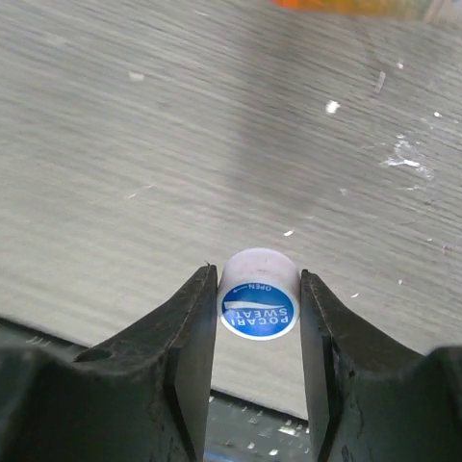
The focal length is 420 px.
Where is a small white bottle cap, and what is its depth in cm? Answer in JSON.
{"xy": [257, 297], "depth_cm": 13.6}
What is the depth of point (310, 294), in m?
0.117
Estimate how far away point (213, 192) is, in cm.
19.3
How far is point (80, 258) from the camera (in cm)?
22.3
